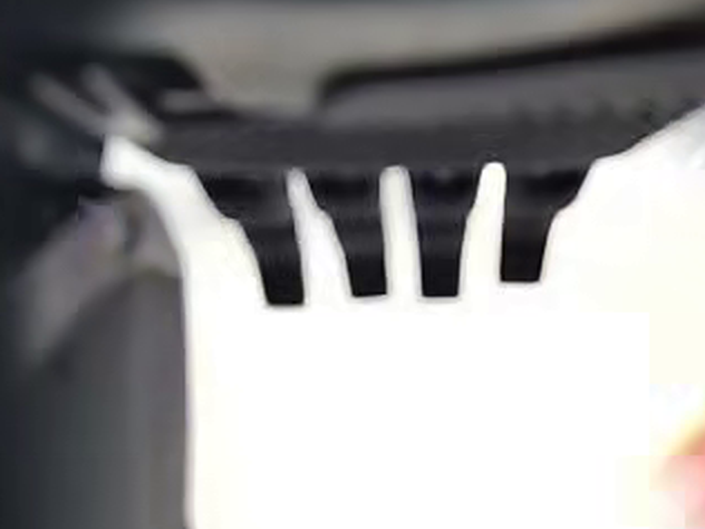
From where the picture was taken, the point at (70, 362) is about 0.066 m away.
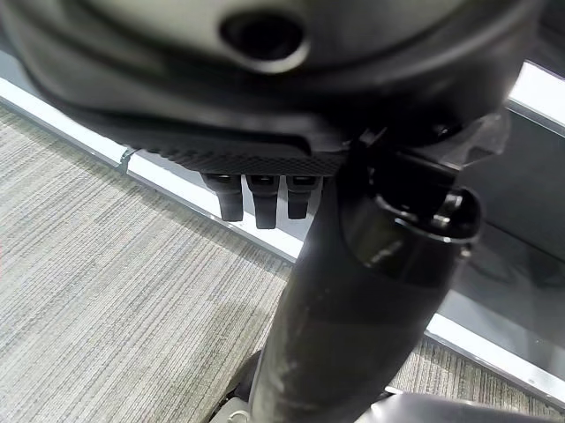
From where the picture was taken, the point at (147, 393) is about 0.458 m away.
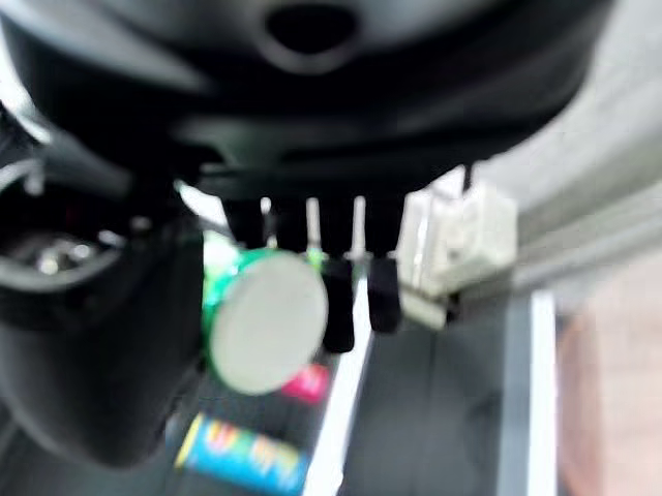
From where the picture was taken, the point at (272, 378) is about 0.095 m away.
